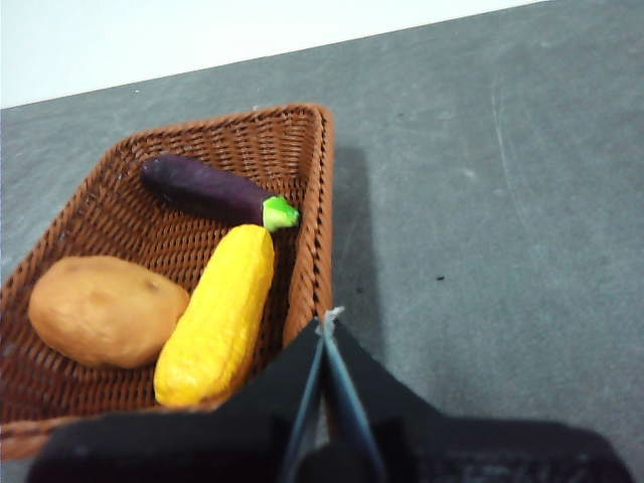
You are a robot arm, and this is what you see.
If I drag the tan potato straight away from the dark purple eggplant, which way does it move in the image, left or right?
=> Left.
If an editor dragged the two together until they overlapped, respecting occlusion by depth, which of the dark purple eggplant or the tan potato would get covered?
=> The dark purple eggplant.
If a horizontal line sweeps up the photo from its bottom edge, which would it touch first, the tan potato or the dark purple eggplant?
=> The tan potato.
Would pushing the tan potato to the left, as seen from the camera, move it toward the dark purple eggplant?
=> No.
